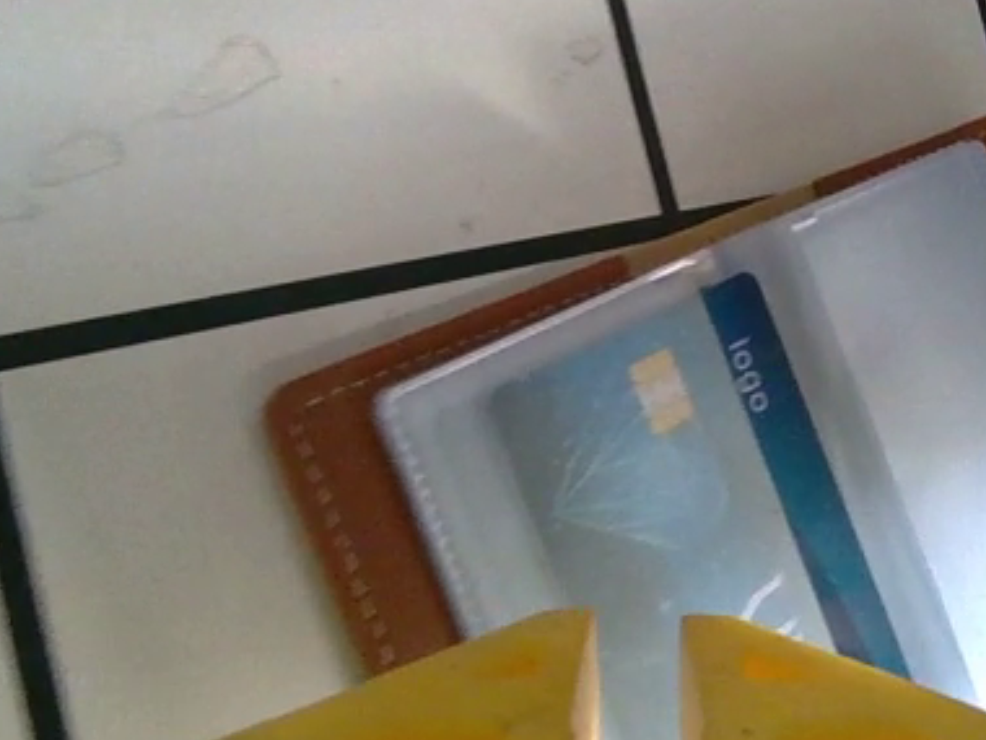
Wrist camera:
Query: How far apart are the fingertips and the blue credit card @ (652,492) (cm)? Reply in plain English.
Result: I'd put it at 5.1 centimetres.
